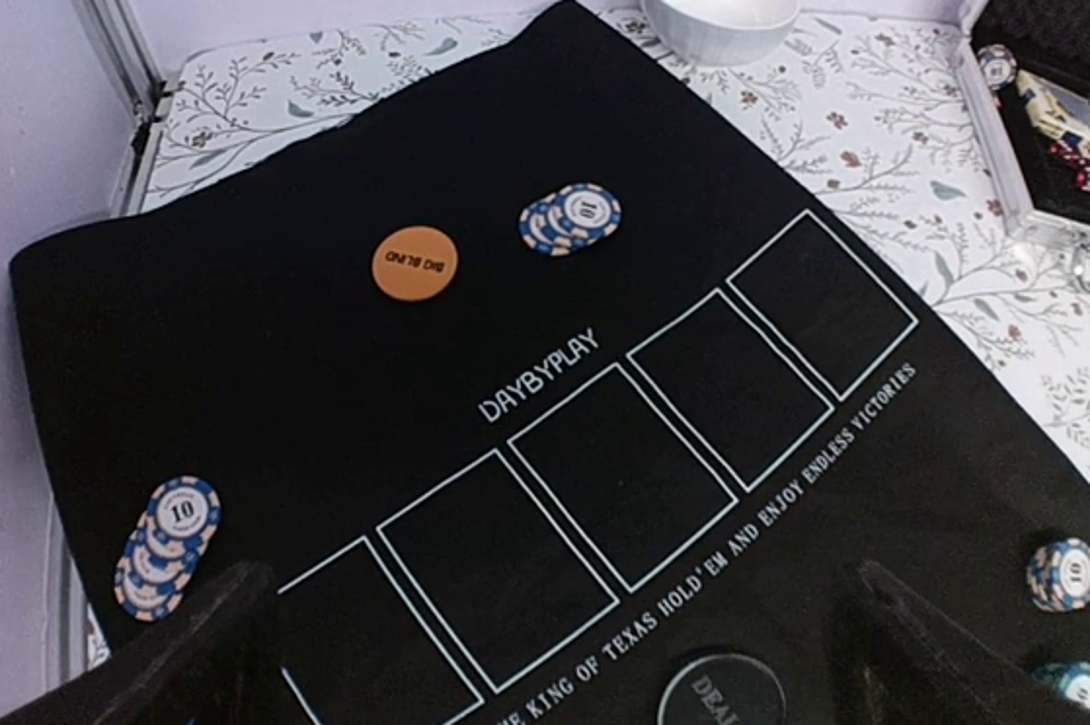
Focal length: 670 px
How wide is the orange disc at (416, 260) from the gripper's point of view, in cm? Approx. 4.8 cm
